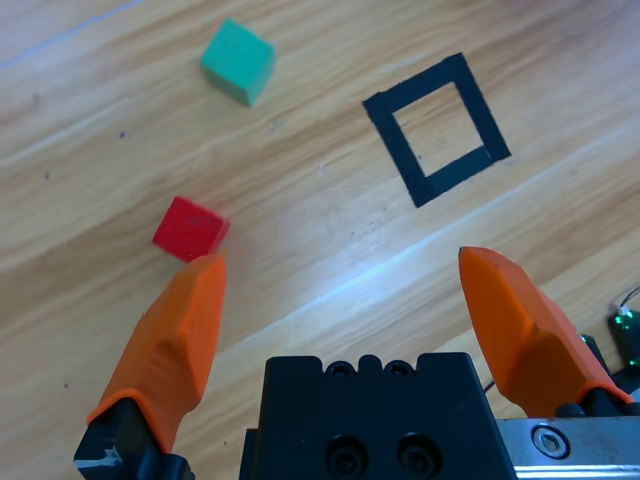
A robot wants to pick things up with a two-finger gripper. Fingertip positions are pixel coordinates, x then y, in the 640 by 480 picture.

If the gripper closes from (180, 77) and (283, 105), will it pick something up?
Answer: Yes

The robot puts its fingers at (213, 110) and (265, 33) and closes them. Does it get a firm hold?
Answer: Yes

